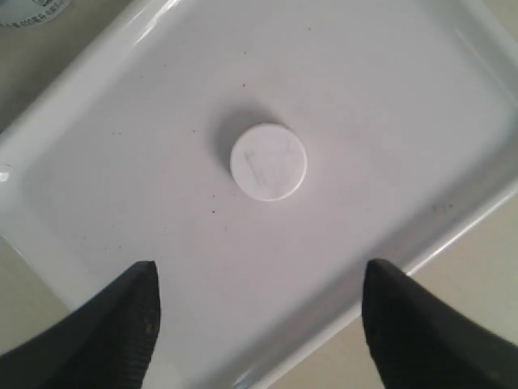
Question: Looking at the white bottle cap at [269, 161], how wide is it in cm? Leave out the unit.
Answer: 4.0

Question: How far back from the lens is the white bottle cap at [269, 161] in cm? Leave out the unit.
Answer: 20.6

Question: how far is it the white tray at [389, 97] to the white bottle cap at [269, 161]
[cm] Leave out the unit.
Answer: 7.0

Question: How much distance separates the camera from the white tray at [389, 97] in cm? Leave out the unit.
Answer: 20.7

